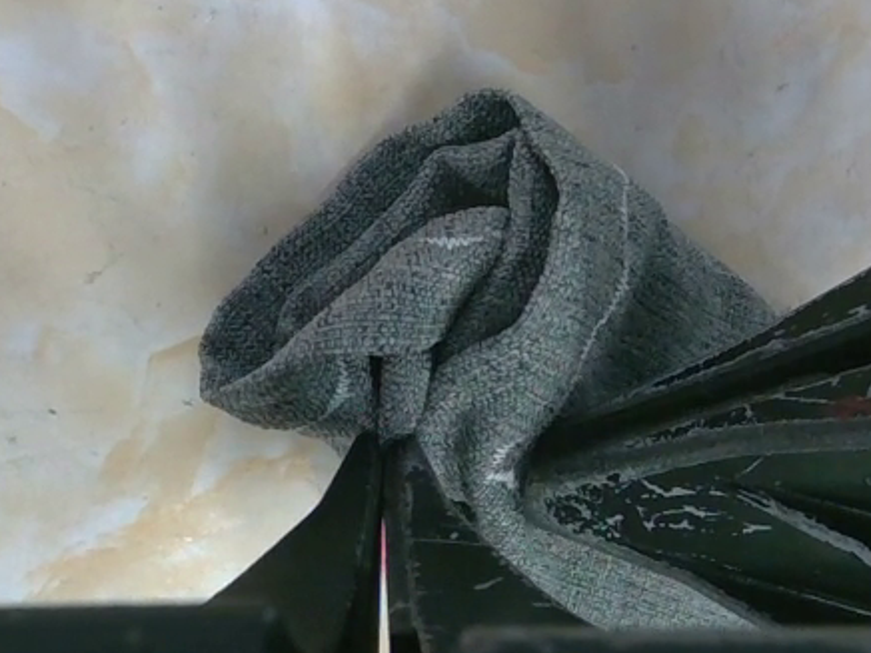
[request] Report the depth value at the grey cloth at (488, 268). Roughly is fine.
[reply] 0.14 m
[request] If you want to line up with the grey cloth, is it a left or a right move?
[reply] Right
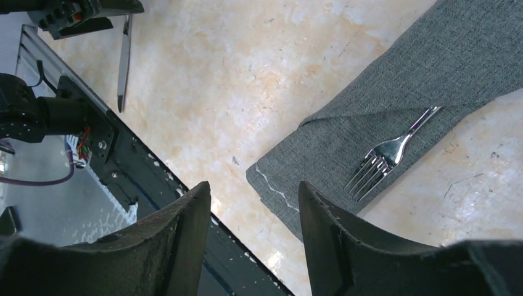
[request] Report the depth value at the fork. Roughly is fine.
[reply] 0.21 m
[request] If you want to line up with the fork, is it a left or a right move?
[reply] Right
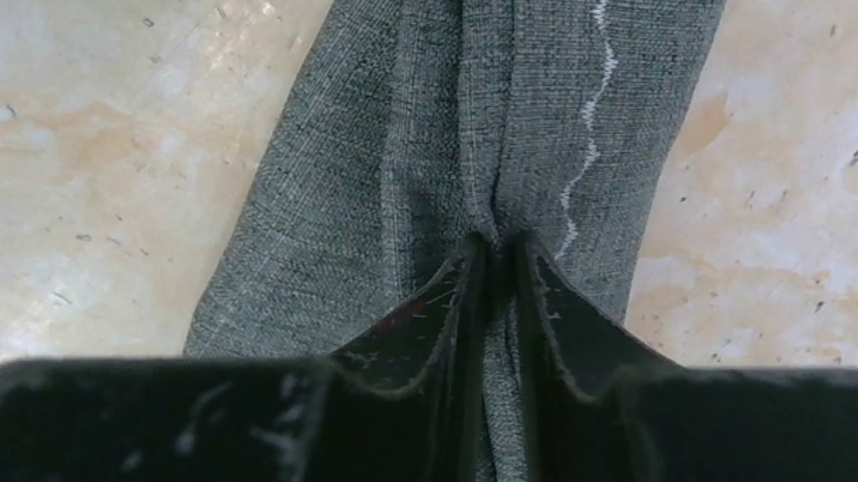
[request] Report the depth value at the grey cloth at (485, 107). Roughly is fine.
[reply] 0.14 m
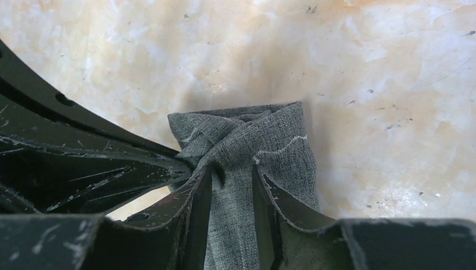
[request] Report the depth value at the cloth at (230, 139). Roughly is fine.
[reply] 0.14 m
